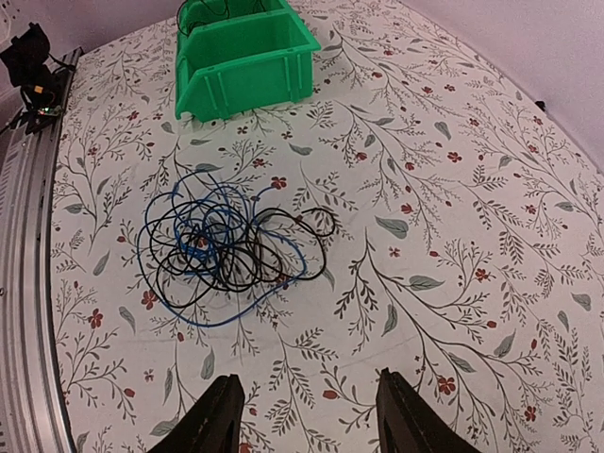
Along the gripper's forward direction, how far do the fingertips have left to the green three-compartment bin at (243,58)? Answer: Roughly 29.2 centimeters ahead of the tips.
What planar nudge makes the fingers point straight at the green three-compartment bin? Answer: Roughly 6.3 centimeters left and 11.5 centimeters up.
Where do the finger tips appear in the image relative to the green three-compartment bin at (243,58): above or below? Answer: The finger tips appear below the green three-compartment bin at (243,58) in the image.
